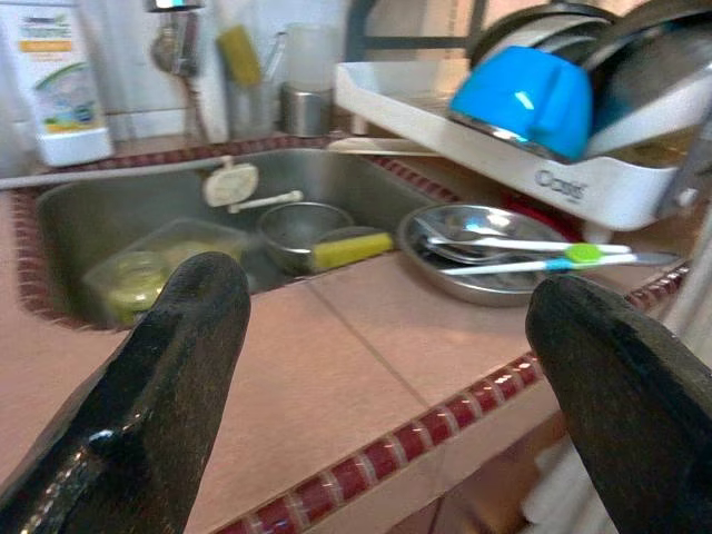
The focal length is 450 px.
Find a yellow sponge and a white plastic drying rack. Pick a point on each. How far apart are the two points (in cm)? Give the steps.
Yellow sponge: at (236, 45), depth ≈ 55.5 cm
White plastic drying rack: at (631, 186), depth ≈ 35.2 cm
Difference across the image ≈ 42.5 cm
Depth difference = 55.5 - 35.2 = 20.3 cm
Distance = √(difference across the image² + depth difference²) = √(42.5² + 20.3²) = 47.1 cm
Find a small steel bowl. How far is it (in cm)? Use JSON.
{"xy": [290, 228], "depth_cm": 65.7}
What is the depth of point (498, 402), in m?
0.28
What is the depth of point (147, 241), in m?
0.57
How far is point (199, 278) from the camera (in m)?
0.09
